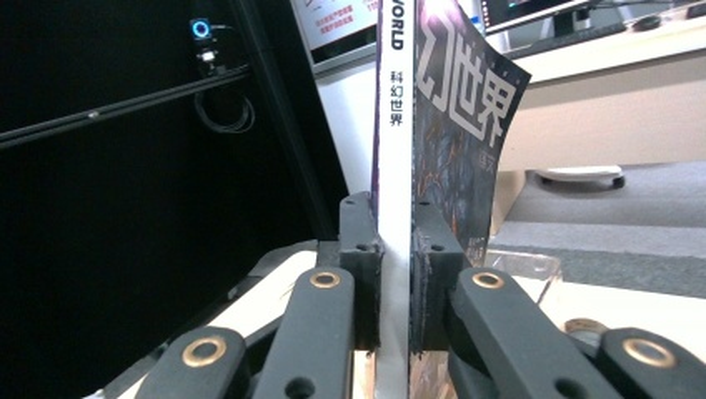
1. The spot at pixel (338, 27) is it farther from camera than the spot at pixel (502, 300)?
yes
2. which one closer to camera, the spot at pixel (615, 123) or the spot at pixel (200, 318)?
the spot at pixel (615, 123)
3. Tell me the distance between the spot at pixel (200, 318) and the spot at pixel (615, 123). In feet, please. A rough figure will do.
6 feet
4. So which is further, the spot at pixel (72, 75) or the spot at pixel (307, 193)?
the spot at pixel (307, 193)
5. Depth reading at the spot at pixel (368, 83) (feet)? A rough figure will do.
5 feet
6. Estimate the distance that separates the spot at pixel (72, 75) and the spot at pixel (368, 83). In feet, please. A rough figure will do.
4 feet
